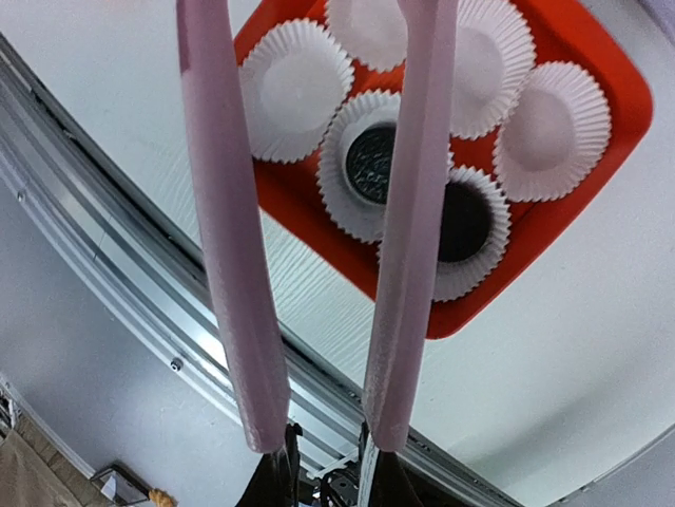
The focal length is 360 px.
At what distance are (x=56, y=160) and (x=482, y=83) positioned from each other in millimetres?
348

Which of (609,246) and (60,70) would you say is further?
(60,70)

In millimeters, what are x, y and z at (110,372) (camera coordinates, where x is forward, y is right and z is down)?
(332, -240, 129)

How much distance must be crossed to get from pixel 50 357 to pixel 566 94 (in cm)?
58.5

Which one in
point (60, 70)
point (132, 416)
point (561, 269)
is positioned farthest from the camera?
point (132, 416)

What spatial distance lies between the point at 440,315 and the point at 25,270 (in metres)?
0.438

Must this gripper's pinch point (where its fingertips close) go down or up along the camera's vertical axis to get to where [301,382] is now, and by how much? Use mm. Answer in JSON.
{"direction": "down", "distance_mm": 51}

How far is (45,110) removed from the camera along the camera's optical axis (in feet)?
0.844

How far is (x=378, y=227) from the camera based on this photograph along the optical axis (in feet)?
0.694

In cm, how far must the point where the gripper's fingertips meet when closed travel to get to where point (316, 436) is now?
22.7

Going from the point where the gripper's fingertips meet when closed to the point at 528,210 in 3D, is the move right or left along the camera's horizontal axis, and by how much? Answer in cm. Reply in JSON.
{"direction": "right", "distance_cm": 11.7}

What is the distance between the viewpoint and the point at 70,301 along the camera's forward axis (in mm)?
312

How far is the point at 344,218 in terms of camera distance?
20.8 centimetres

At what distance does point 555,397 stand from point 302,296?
0.224 meters

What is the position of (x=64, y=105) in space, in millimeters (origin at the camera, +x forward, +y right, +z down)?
(253, -244, -137)

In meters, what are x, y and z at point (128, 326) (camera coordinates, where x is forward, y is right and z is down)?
(0.295, -0.186, 0.067)

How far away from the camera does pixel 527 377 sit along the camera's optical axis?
24.2 cm

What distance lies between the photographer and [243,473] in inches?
13.40

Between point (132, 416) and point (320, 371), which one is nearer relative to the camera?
point (320, 371)

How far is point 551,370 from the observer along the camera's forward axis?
23.6 cm

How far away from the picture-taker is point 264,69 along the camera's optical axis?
0.191 meters

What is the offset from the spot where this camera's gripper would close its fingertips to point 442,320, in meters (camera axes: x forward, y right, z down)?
(0.103, 0.064, -0.015)

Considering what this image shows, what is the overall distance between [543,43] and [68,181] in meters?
0.374

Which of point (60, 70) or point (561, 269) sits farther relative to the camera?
point (60, 70)

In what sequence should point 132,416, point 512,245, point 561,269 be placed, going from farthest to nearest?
point 132,416, point 561,269, point 512,245

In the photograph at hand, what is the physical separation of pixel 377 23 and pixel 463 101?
0.210ft

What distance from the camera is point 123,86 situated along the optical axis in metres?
0.235
